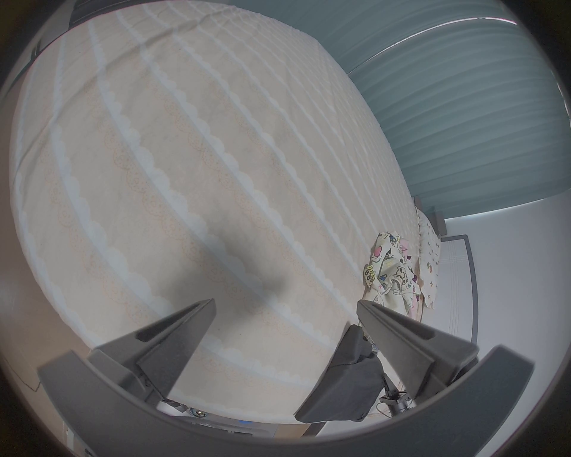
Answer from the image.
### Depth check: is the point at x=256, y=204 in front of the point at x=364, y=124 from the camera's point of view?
Yes.

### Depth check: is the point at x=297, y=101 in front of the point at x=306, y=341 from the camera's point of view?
No.

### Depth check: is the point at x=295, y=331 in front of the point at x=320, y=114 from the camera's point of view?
Yes.

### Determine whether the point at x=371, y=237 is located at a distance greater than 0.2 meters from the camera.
Yes.

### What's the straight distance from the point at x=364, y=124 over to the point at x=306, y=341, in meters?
Approximately 0.781 meters.

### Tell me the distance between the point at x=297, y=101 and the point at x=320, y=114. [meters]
Approximately 0.076 meters.

